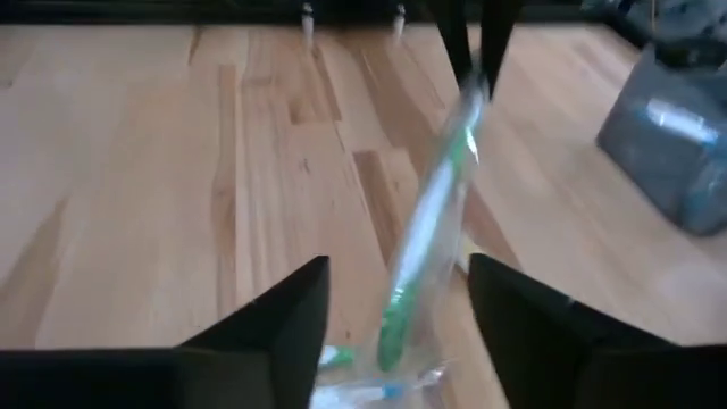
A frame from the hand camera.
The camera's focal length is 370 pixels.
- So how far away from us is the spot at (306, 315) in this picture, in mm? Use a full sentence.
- In this image, the depth of the spot at (306, 315) is roughly 77 mm.
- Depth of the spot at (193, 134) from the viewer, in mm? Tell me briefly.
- The spot at (193, 134) sits 288 mm from the camera.
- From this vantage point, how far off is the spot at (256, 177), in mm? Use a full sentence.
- The distance between the lens and the spot at (256, 177) is 266 mm.
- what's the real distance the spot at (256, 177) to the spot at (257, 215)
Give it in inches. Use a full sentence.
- A straight line from the spot at (256, 177) to the spot at (257, 215) would be 1.4 in long.
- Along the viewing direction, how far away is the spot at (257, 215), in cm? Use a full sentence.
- The distance from the camera to the spot at (257, 215) is 24.4 cm.
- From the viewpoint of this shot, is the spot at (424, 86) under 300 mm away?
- no
